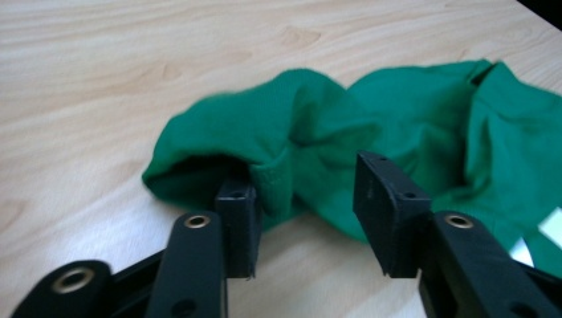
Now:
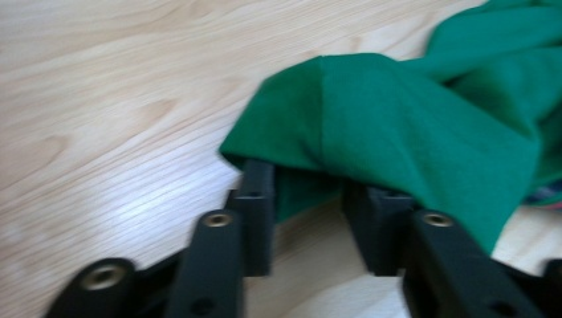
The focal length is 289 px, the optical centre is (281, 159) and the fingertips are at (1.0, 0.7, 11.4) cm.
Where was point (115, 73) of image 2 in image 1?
[83, 134]
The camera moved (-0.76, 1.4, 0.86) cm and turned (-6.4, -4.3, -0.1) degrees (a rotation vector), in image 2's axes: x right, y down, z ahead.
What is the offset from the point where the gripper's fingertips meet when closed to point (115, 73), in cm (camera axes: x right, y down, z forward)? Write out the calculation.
In image 1: (83, 134)
Lens distortion: small
Without the rotation = (83, 134) rotated by (6.4, 4.3, 0.1) degrees = (111, 103)
Disparity in y = 103 - 73 = 30 px
Pixels from centre = 103 - 159 = -56 px
Depth = (focal length · move down - pixels from centre · move ahead) / disparity = (289 · 1.4 - (-56) · 0.86) / 30 = (404.6 - (-48.16)) / 30 = 452.76 / 30 = 15.1 cm
Right of the camera = (x - centre x) · depth / focal length = (115 - 281) · 15.1 / 289 = -8.7 cm
Down from the camera = (y - centre y) · depth / focal length = (73 - 159) · 15.1 / 289 = -4.5 cm
From the fingertips = (right, down, depth) - fingertips = (-8.7, -4.5, 15.1) - (1.0, 0.7, 11.4) = (-9.7, -5.2, 3.7) cm
Between the fingers? no
